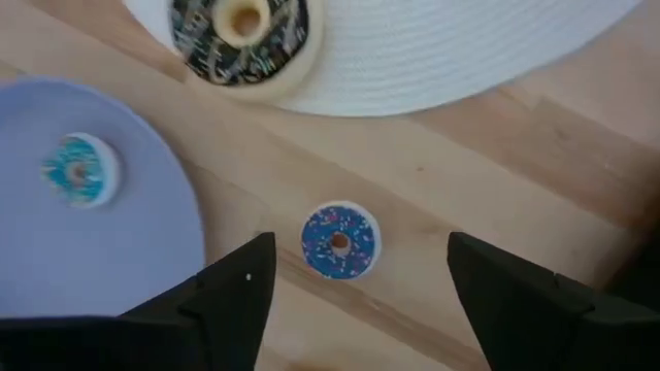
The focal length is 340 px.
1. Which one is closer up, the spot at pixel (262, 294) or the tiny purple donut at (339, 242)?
The spot at pixel (262, 294).
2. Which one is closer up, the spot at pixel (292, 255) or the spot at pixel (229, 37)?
The spot at pixel (229, 37).
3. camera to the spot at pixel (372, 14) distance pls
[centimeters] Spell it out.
Nineteen centimetres.
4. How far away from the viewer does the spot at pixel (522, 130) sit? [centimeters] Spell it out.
Nineteen centimetres.
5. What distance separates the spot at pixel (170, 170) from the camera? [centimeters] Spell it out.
Twenty-one centimetres.
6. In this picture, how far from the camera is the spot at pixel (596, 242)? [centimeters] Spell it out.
Nineteen centimetres.
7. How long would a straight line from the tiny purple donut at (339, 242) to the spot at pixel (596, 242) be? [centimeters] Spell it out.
Fifteen centimetres.
